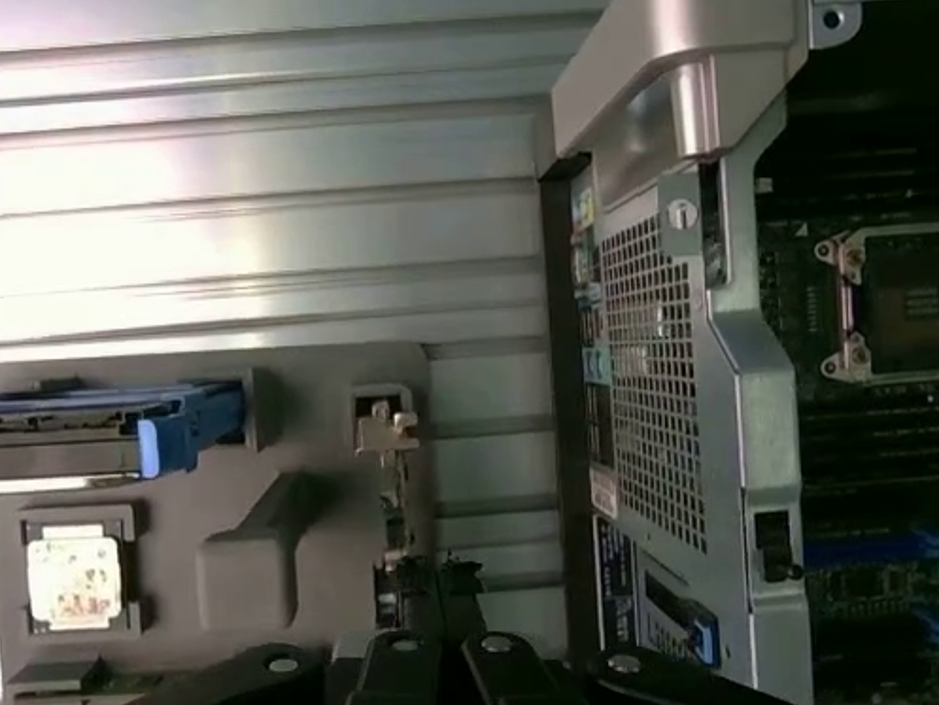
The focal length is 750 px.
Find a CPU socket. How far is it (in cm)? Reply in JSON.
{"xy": [915, 282], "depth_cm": 35.5}
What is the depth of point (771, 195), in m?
0.350
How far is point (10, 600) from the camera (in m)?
0.365
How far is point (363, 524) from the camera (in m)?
0.370
